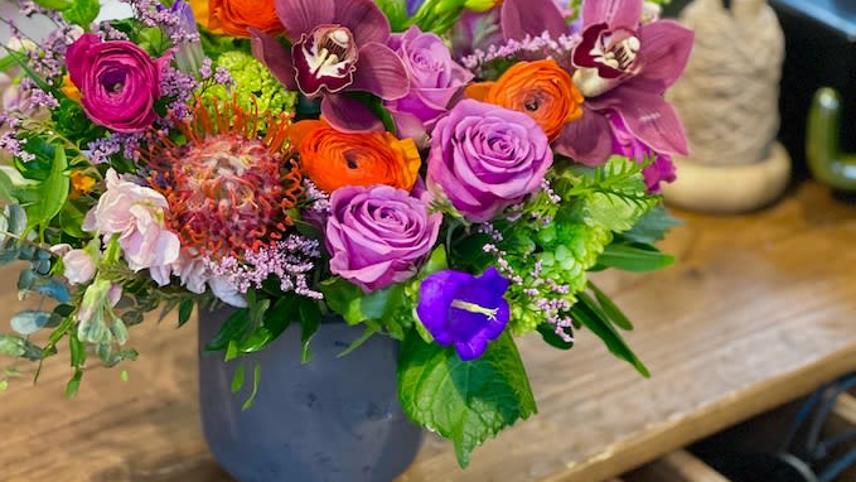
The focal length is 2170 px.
I'm wondering whether the green leaf at (464, 391) is less wide than 5 cm.
A: Yes
B: No
B
Could you tell me the width of the pincushion protea?
A: 23.7 cm
B: 13.0 cm
C: 43.2 cm
D: 7.2 cm
D
